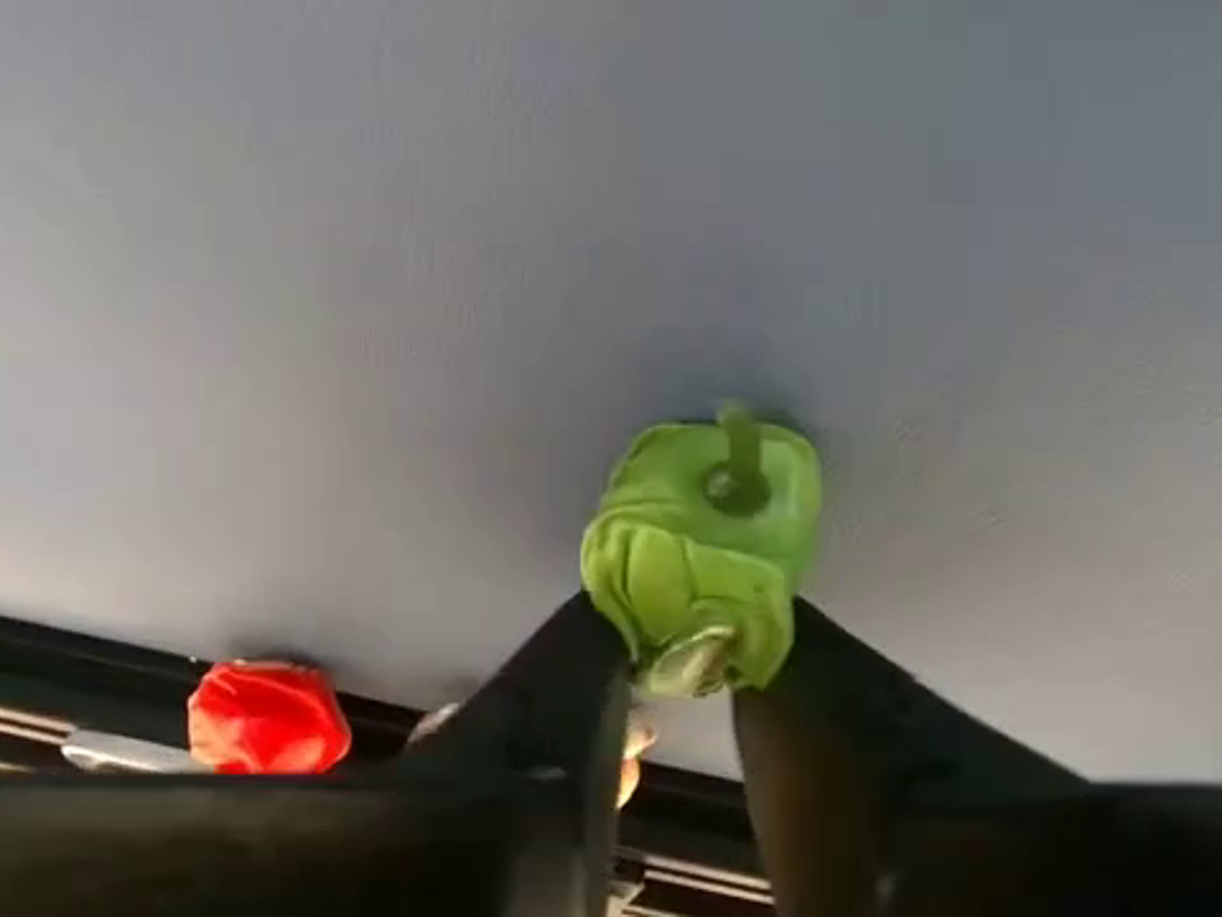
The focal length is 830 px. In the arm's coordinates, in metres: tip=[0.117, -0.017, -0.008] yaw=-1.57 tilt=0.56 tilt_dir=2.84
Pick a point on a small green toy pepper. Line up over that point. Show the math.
Small green toy pepper: pixel (706, 541)
Spot straight below the gripper: (689, 574)
Gap right in the image ≈ 0.002 m
Gap up in the image ≈ 0.026 m
Image right, in the arm's axes = (cos(yaw), sin(yaw)) = (cos(-1.57), sin(-1.57)) = (0.001, -1.000)
Image up, in the arm's axes = (-sin(yaw), cos(yaw)) = (1.000, 0.001)
Move = gap right · image right + gap up · image up = 0.002 · (0.001, -1.000) + 0.026 · (1.000, 0.001) = (0.026, -0.002) m
Goal = tip + move = (0.117, -0.017) + (0.026, -0.002) = (0.143, -0.019) m
Distance to move = √(0.026² + (-0.002)²) = 0.026 m
Lined up before moving (within 0.02 m)? 0.026 ≥ 0.02, so no
